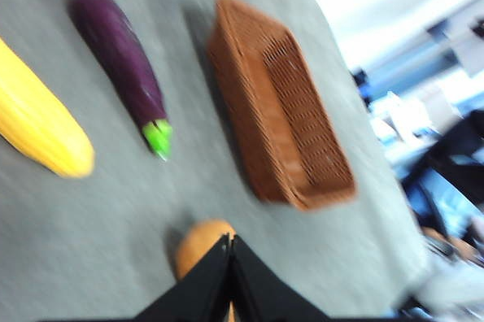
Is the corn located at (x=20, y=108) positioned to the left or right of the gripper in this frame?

left

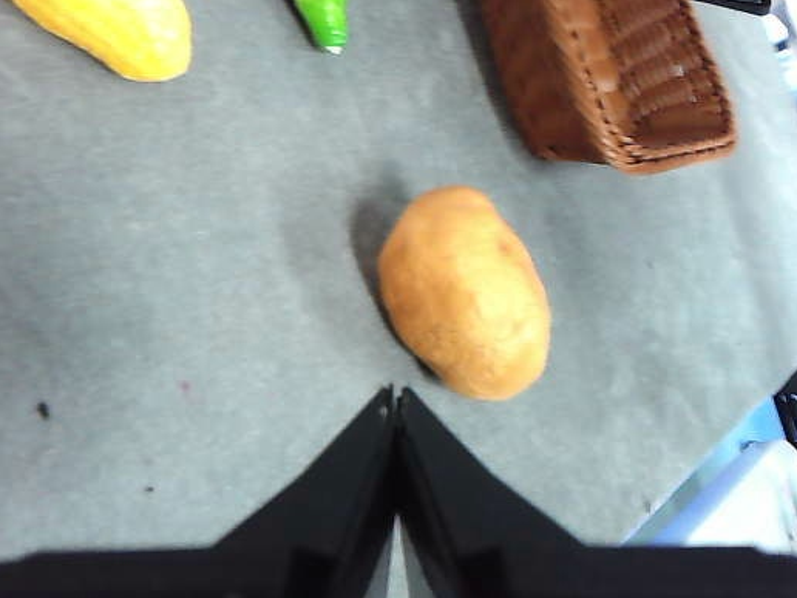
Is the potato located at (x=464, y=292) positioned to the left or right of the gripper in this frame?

right

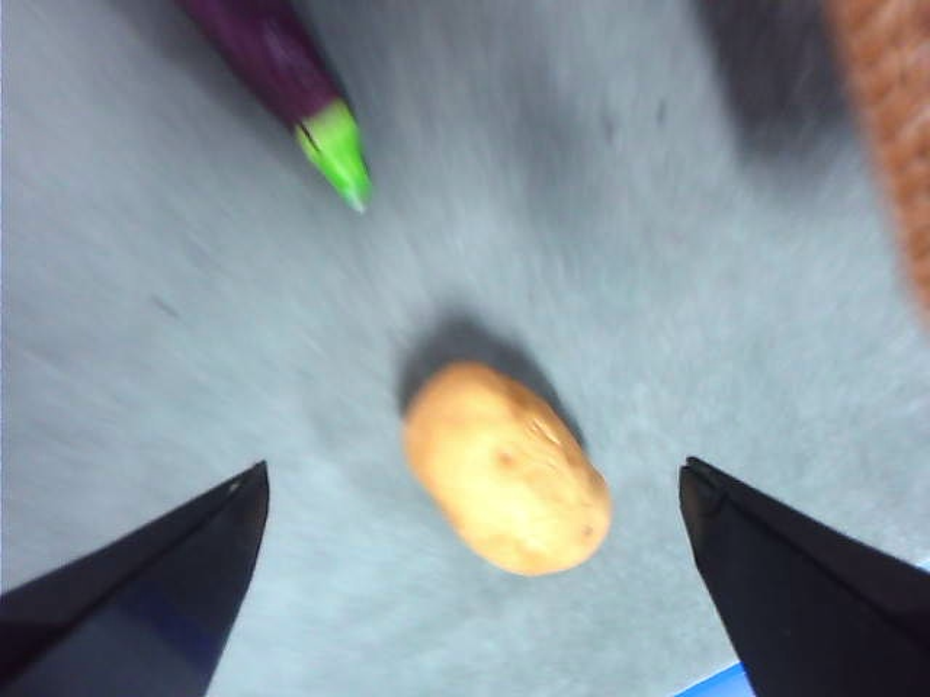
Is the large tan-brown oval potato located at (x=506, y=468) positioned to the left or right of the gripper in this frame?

right

